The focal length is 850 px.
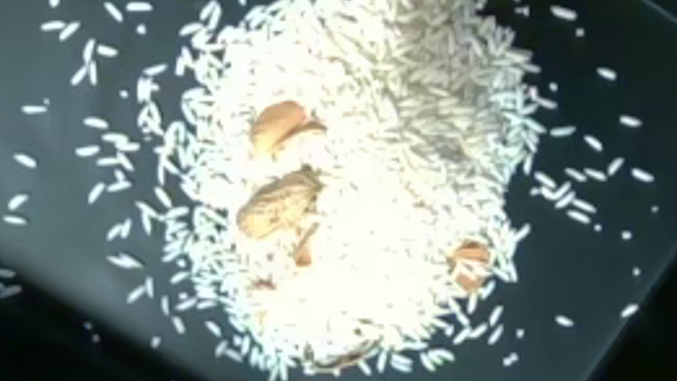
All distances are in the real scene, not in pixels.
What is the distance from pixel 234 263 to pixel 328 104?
5.2 centimetres

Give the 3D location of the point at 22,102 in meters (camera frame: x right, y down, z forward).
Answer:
(-0.087, -0.024, 0.231)

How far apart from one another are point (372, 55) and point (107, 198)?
0.273ft

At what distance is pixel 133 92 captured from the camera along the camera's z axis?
23.0cm

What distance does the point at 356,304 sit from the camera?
0.24 meters

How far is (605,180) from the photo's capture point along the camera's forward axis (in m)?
0.23

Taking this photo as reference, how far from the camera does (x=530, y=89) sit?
22.9cm

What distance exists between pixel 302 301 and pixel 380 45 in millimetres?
74

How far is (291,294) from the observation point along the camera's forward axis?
23.6 cm

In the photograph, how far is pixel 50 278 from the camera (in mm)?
240

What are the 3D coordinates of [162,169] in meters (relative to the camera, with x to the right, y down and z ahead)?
(-0.049, -0.006, 0.233)

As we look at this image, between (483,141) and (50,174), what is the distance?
12.0cm

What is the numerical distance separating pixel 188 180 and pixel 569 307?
0.11 m

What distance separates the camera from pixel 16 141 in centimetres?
23.3

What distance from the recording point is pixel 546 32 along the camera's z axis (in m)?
0.23

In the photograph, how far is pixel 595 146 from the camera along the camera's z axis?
0.23 metres

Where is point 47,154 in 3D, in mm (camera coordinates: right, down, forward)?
(-80, -10, 233)

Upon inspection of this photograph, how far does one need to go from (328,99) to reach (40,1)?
0.269 feet
